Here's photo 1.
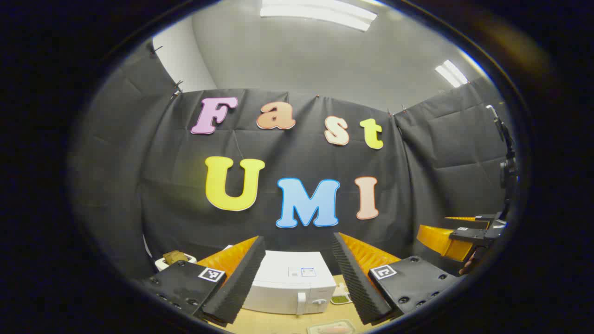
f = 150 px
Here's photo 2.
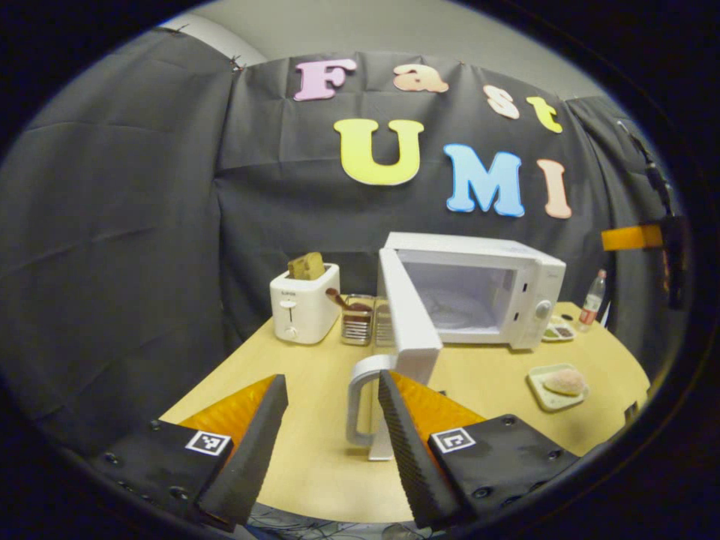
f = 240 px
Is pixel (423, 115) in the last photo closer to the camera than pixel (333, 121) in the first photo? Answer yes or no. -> Yes
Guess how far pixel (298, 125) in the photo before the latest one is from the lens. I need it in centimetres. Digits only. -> 96.1
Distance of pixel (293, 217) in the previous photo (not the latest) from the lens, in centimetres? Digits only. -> 76.0
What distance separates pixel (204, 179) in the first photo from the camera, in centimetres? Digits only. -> 71.2
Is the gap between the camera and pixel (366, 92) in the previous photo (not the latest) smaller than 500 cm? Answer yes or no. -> Yes
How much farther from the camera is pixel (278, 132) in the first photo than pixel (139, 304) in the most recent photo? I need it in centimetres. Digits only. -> 40.4
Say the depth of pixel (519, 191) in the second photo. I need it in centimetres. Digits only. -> 79.1
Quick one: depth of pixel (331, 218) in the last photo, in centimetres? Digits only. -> 85.5
